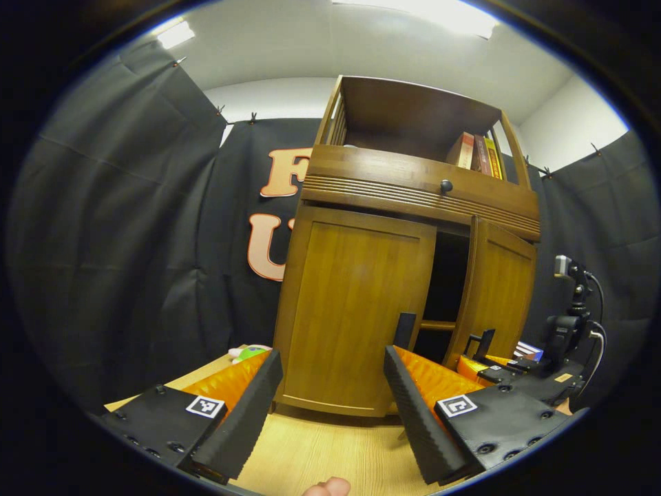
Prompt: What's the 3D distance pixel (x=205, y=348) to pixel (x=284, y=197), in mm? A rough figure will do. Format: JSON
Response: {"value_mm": 1115}

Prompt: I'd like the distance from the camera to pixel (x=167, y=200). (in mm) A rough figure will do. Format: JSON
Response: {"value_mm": 898}

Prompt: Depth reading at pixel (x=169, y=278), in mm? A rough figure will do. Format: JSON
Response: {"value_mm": 922}

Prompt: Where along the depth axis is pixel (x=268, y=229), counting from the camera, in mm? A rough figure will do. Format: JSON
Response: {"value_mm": 1156}

